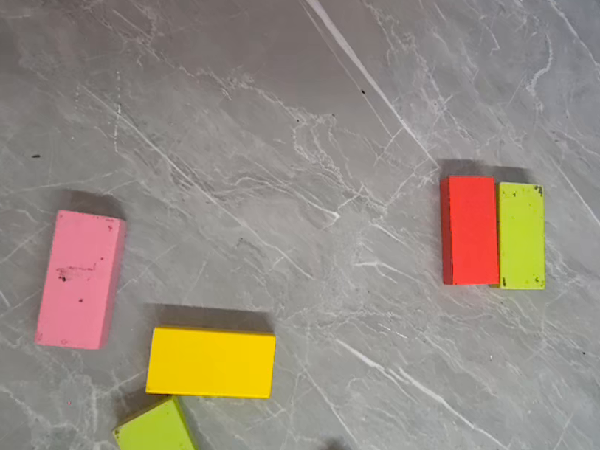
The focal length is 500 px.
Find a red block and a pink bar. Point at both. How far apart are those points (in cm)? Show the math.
Red block: at (467, 193), depth ~ 29.2 cm
Pink bar: at (88, 243), depth ~ 24.2 cm
Difference in the image plane ~ 19.5 cm
Depth difference = 29.2 - 24.2 = 5.0 cm
Distance = sqrt(difference in the image plane**2 + depth difference**2) = sqrt(19.5**2 + 5.0**2) = 20.1 cm
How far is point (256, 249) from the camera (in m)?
0.276
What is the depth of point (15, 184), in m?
0.249
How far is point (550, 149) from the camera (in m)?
0.326
